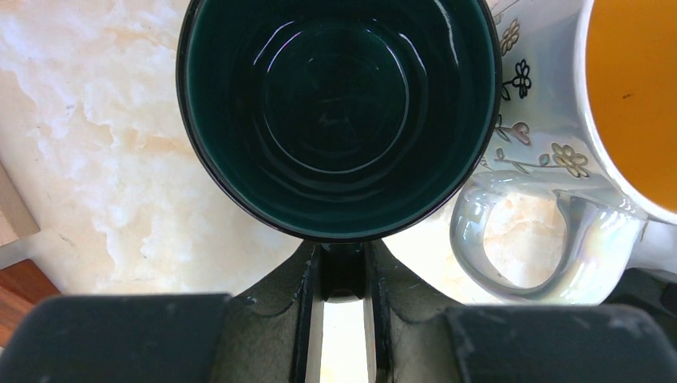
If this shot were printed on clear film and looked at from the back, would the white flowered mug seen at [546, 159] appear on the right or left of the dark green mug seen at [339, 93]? Left.
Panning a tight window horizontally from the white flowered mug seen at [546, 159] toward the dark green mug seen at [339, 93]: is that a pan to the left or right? Left.
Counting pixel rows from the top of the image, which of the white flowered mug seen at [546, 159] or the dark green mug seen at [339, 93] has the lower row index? The dark green mug.
